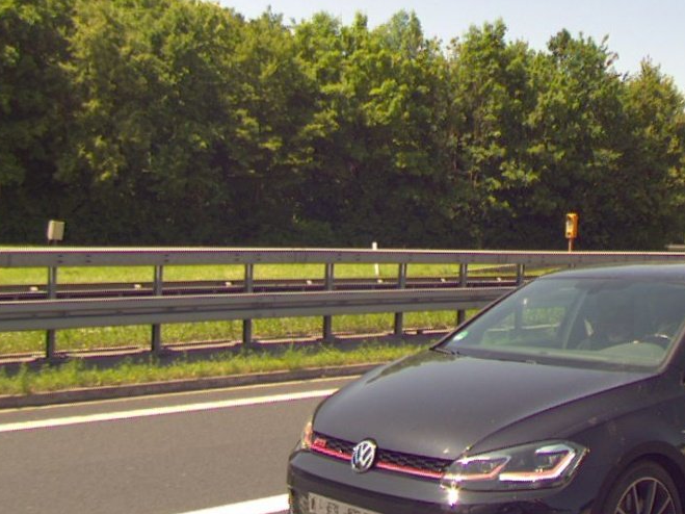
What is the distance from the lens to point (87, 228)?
46444mm

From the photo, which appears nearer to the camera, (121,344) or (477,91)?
(121,344)

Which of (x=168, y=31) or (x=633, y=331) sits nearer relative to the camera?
(x=633, y=331)

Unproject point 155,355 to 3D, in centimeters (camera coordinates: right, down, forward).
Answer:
(-220, 111, 1219)

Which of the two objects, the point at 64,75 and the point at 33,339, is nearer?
the point at 33,339

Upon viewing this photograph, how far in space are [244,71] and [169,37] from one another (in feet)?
12.8

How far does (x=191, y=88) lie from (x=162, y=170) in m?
6.86

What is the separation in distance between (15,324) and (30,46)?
3733 cm

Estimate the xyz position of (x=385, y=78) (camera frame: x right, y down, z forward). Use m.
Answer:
(2.20, -8.93, 53.42)

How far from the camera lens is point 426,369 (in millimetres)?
5527

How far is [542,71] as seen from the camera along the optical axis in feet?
181

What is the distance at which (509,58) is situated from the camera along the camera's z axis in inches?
2192

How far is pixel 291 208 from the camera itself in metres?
51.1

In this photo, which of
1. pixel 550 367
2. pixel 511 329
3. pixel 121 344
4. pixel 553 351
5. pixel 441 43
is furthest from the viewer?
pixel 441 43

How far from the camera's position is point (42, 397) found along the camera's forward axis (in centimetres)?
1035

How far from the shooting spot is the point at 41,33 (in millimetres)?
49537

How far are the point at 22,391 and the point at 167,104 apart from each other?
3778 centimetres

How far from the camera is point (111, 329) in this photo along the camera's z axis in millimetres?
12807

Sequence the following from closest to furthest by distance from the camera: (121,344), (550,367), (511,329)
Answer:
(550,367), (511,329), (121,344)

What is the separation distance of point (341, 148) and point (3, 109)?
54.3 feet

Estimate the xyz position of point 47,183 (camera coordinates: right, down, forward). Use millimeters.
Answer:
(-13704, -3300, 48117)

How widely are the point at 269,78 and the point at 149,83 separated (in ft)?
17.9

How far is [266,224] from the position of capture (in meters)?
50.0
